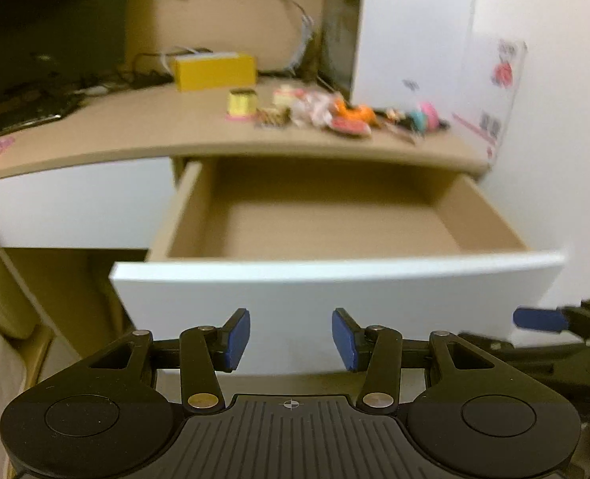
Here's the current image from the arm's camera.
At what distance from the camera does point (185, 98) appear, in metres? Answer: around 0.54 m
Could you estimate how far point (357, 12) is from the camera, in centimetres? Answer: around 36 cm
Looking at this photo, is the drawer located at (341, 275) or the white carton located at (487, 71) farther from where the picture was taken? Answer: the white carton
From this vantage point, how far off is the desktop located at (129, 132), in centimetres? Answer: around 38 cm
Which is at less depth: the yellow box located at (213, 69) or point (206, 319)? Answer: point (206, 319)
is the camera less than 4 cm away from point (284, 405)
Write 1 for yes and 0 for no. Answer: 0
